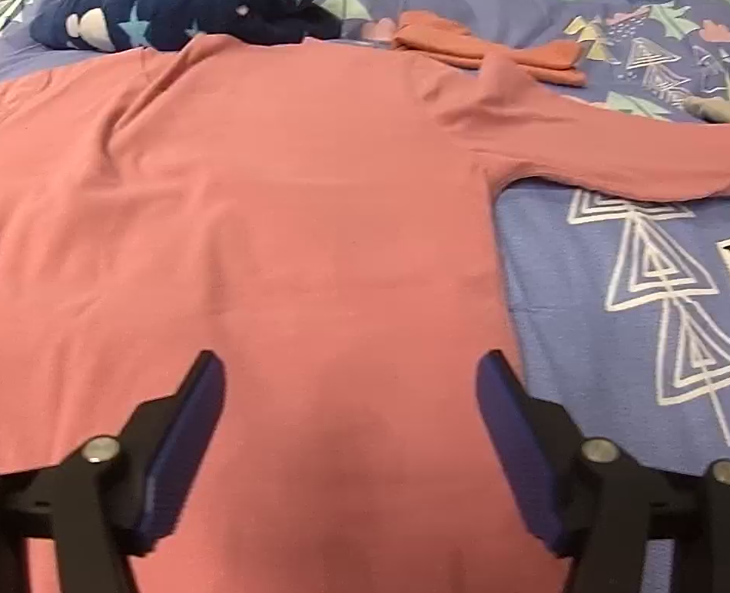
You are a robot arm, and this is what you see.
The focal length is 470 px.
The spot at pixel (199, 4) vs the spot at pixel (121, 302): how much deeper into the scene is the first? Use centimeters. Leave out the unit.
15.6

Along the viewing direction, how far away is the spot at pixel (402, 123)? Use centimeters. Leave out the unit.
29.5

How far away from the viewer does the spot at pixel (638, 313) sit? Use centimeters. Leave out the unit.
22.6

Camera-to-spot at pixel (592, 1) range? Use centimeters. Leave out the unit.
67.8

What distance separates the spot at pixel (611, 133) from the spot at pixel (592, 1)? Use centimeters. Leave out the unit.
60.6

How do the spot at pixel (152, 462) and the spot at pixel (611, 133) compare, which is closer to the camera?
spot at pixel (152, 462)

Distance, the spot at pixel (638, 313) to the spot at pixel (152, 462)? Use centimeters. Leave out the unit.
24.0

